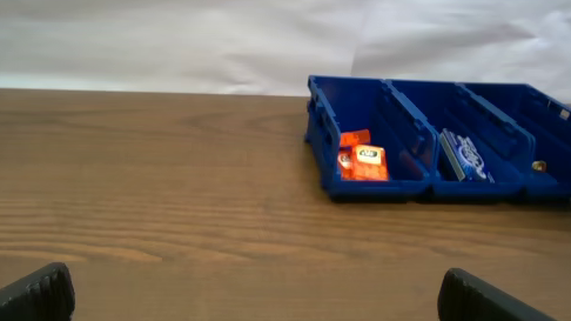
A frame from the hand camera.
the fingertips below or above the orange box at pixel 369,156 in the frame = below
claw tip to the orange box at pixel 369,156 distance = 343 mm
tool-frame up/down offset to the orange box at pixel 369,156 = down: 117 mm
